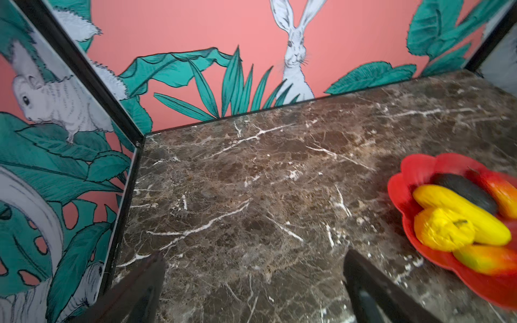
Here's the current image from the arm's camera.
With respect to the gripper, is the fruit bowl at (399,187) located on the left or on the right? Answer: right
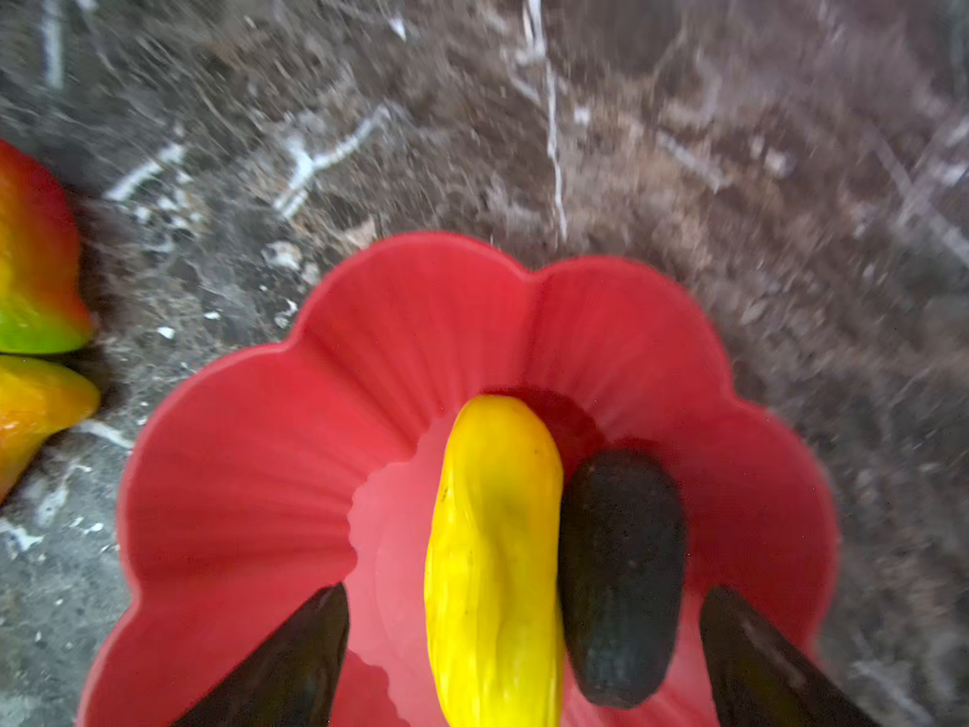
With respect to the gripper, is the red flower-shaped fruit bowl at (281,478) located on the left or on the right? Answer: left
